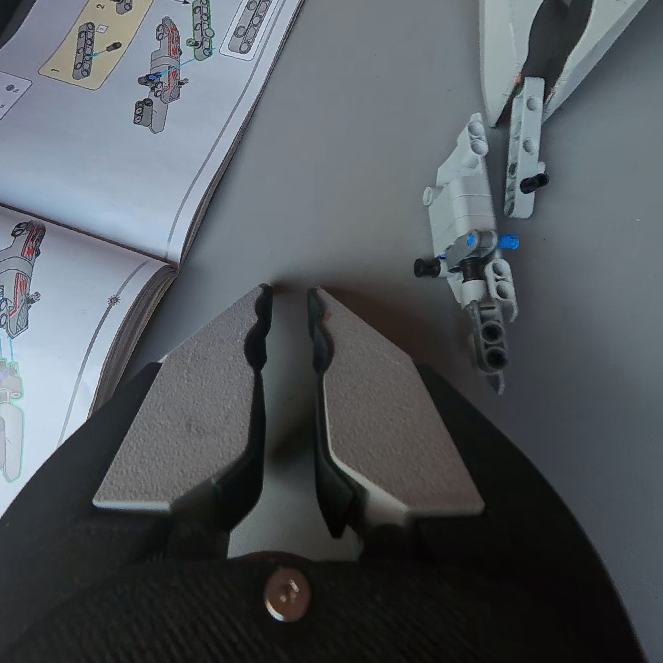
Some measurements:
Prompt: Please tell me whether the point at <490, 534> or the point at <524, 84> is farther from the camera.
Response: The point at <524, 84>.

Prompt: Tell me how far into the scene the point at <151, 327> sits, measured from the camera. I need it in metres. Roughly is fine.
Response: Around 0.15m.

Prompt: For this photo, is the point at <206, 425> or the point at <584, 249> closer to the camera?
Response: The point at <206, 425>.

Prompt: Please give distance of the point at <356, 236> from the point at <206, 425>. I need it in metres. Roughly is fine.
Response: Around 0.11m.

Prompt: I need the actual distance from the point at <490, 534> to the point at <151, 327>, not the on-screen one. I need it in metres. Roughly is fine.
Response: Around 0.13m.

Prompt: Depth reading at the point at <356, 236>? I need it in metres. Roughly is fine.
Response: Around 0.16m.

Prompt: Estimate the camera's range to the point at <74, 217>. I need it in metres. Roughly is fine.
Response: Around 0.15m.

